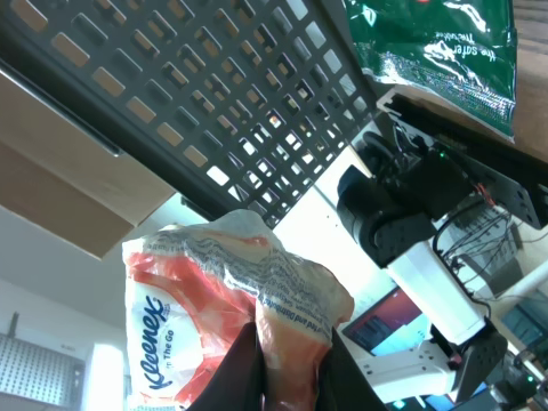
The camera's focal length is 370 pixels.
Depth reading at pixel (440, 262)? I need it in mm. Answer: 401 mm
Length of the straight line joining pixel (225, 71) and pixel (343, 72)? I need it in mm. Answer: 137 mm
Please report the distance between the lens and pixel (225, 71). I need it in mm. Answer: 365 mm
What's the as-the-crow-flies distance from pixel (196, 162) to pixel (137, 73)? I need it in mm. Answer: 103 mm
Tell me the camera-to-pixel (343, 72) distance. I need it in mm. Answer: 415 mm
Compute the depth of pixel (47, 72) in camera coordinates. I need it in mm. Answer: 308 mm
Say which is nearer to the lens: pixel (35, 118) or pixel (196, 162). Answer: Pixel (196, 162)
